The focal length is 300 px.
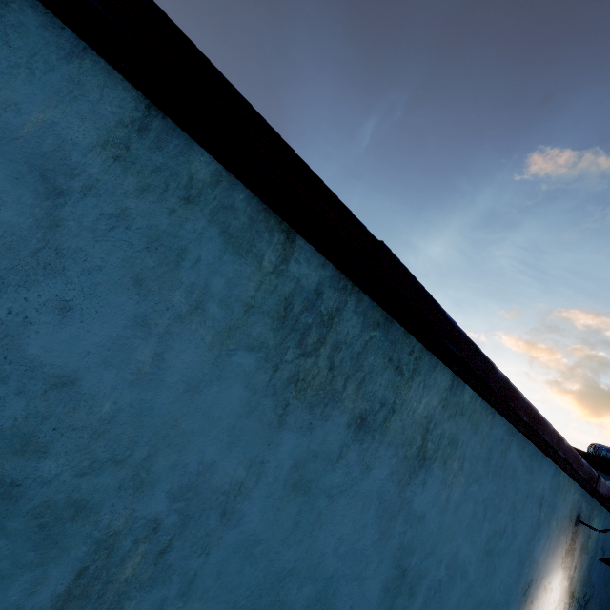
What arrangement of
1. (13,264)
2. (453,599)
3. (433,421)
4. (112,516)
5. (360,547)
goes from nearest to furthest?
(13,264), (112,516), (360,547), (433,421), (453,599)

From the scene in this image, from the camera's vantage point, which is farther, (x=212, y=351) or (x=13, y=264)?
(x=212, y=351)

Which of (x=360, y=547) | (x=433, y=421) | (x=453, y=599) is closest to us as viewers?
(x=360, y=547)

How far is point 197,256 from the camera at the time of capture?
1.32 m

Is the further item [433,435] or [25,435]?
[433,435]

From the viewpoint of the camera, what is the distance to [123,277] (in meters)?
1.19

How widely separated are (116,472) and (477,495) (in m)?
2.90

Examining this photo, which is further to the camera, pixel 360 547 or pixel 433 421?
pixel 433 421

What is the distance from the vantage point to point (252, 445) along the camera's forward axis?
1531 mm

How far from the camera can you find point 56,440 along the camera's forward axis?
112 centimetres

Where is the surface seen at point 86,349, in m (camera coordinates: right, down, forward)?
(-0.82, 0.17, 1.15)

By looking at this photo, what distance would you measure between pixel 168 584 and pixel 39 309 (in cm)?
132

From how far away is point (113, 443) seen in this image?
1219mm

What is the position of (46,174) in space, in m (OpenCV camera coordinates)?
(-0.89, -0.45, 1.05)

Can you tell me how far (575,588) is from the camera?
425 centimetres

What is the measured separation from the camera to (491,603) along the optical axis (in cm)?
300

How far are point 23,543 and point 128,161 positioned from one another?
4.76 ft

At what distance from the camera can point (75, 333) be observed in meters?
1.13

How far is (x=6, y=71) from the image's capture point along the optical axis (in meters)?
0.98

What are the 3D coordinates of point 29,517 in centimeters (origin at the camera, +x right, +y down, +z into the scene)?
(-99, 76, 110)

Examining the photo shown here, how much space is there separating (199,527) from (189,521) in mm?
66

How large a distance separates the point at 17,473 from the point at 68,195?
99 centimetres

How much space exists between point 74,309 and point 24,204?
1.25 feet
